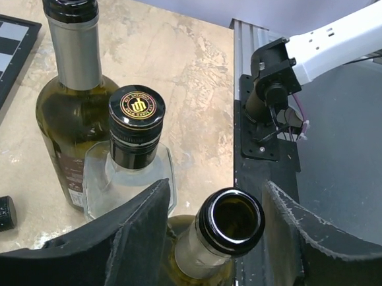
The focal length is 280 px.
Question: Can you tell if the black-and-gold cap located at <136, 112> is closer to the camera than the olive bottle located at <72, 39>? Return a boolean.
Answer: true

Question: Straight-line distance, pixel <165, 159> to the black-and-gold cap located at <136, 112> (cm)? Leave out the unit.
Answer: 8.0

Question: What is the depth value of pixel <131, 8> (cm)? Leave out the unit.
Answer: 63.9

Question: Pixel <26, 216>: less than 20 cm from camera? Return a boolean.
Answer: false

